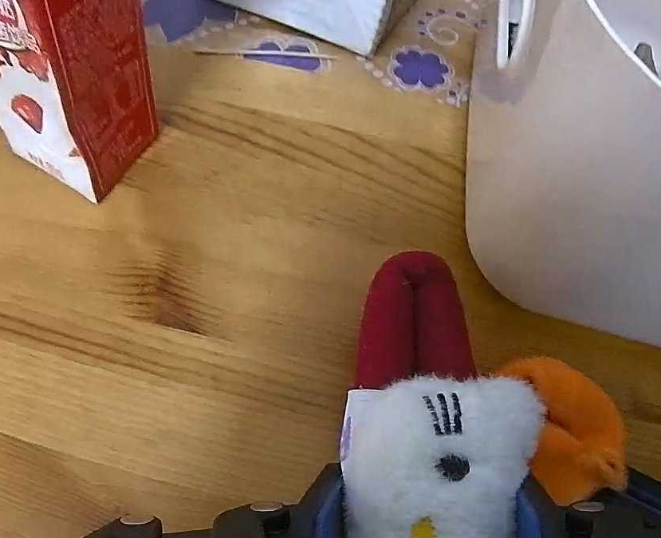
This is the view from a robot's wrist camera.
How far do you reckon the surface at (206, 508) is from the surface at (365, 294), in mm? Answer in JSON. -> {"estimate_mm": 79}
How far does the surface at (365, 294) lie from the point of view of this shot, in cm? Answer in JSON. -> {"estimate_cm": 18.3}
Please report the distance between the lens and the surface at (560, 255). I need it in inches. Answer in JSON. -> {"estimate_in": 5.7}
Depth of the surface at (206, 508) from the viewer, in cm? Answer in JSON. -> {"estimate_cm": 14.9}
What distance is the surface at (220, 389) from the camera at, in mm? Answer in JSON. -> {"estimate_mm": 165}
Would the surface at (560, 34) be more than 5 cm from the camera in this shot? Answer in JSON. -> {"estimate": true}
